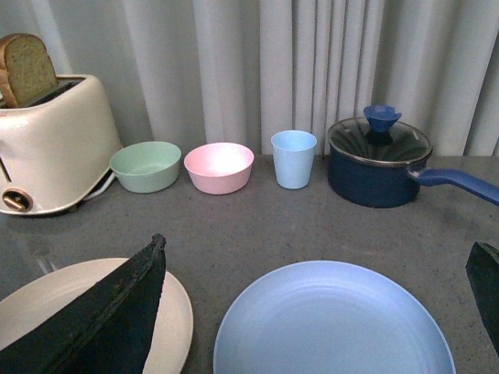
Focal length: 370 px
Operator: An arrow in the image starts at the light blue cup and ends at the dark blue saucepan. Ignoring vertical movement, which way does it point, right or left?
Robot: Right.
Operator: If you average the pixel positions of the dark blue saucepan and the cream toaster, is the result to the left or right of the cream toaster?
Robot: Right.
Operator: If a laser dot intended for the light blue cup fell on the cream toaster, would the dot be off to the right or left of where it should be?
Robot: Left.
